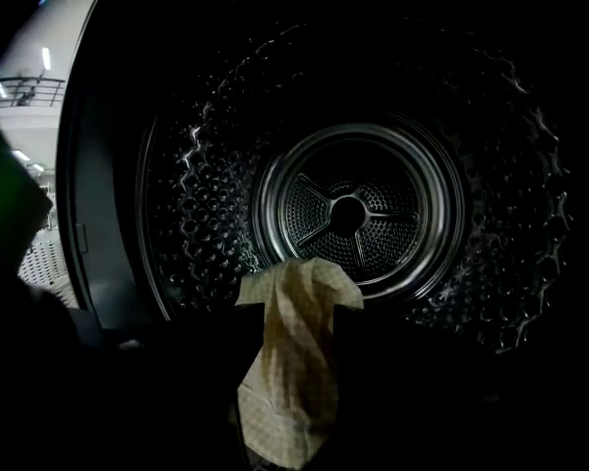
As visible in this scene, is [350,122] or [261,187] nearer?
[350,122]

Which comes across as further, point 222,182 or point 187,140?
point 222,182

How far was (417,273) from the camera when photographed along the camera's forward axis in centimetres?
30.4

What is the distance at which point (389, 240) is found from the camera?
13.63 inches

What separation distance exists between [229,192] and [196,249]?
0.549 feet

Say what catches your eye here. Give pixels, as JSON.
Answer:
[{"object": "beige checked cloth", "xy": [295, 365]}]

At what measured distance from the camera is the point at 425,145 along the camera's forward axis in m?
0.246

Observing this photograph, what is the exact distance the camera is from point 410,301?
0.303 meters

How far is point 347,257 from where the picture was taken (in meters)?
0.400

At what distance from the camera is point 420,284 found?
11.66 inches

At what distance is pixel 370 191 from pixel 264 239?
345 millimetres

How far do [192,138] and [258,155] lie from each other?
0.192m

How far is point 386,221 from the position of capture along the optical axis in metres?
0.348

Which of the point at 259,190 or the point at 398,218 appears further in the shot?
the point at 259,190

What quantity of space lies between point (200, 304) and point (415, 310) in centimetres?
50.4

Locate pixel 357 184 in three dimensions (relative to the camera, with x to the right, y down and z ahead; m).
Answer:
(0.169, -0.138, 0.372)

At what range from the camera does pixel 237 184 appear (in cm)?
38.0

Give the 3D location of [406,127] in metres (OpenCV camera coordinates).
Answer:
(0.261, -0.252, 0.251)
